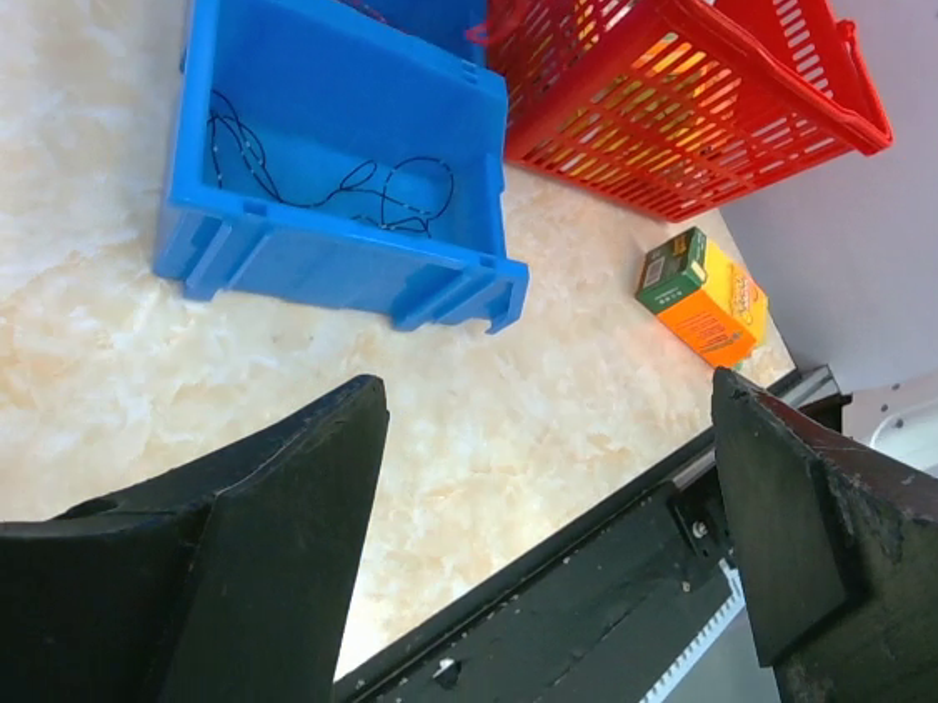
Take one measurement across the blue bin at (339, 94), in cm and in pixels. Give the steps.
True span ≈ 18.1 cm
Edge pixels: (335, 306), (378, 23)
Apparent span = √((378 - 335)² + (306 - 23)²) = 286 px
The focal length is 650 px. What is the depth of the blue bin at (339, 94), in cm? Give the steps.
Distance = focal length · true span / apparent span = 650 · 18.1 / 286 = 41.1 cm
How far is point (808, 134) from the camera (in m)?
0.575
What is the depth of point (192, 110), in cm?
30.5
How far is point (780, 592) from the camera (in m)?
0.102
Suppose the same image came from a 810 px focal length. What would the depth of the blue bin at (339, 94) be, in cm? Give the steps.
Distance = focal length · true span / apparent span = 810 · 18.1 / 286 = 51.3 cm
